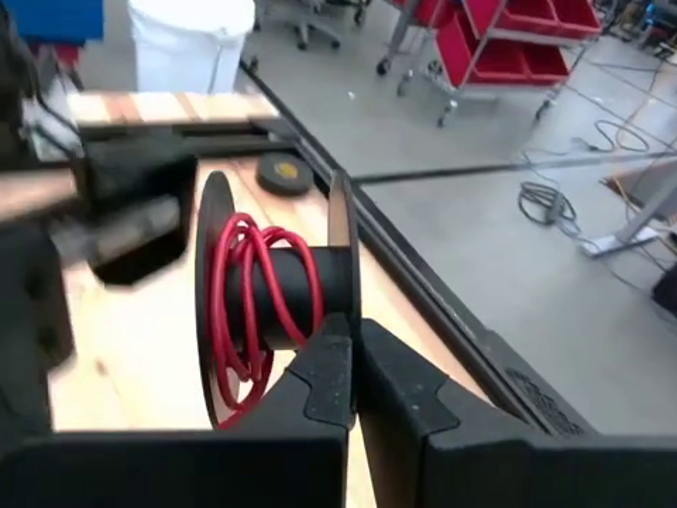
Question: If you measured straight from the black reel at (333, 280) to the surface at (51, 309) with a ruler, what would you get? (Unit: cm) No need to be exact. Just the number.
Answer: 8

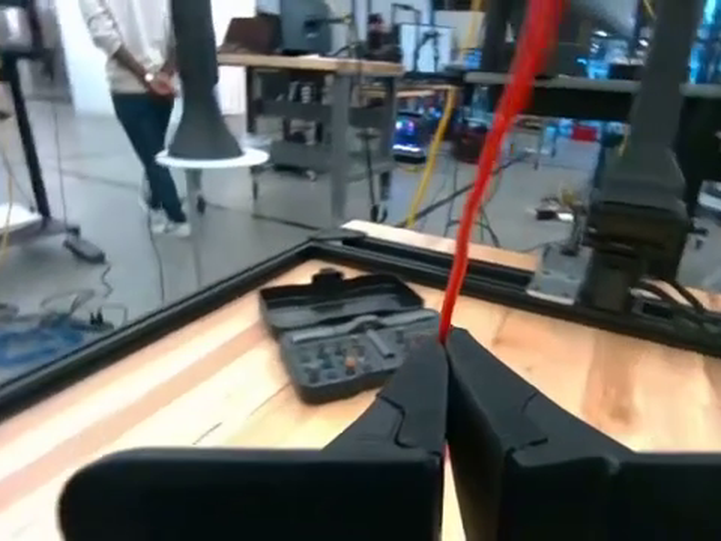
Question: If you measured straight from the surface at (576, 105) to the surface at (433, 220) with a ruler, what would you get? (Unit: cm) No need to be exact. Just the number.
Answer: 238

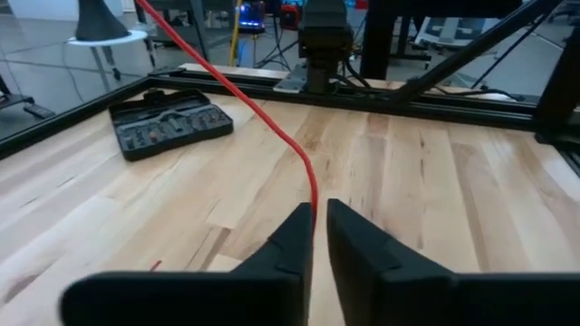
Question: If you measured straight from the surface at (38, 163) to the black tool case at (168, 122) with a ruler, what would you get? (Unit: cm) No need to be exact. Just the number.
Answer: 17

